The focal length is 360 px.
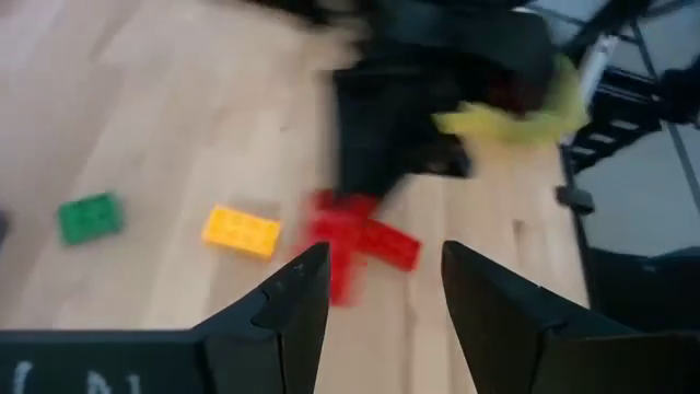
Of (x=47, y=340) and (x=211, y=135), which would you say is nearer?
(x=47, y=340)

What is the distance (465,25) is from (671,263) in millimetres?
784

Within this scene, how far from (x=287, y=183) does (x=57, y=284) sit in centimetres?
21.5

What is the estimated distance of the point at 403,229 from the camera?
39.4cm

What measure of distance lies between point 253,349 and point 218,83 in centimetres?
41.7

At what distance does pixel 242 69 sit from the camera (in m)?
0.426

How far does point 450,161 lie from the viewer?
0.255 meters

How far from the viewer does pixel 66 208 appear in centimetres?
29.7

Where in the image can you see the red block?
[365, 239]

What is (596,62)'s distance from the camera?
1.602 ft

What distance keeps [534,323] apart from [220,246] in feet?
1.044

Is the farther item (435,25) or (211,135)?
(211,135)

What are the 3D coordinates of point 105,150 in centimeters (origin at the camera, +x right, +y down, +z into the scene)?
(-24.3, -4.9, 34.5)

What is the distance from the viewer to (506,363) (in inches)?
2.71

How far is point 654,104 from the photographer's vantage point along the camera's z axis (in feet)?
1.925

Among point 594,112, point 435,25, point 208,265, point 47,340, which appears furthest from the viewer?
point 594,112

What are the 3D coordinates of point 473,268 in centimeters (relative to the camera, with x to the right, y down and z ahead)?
(2.9, 1.6, 8.4)

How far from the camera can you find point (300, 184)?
38.4cm
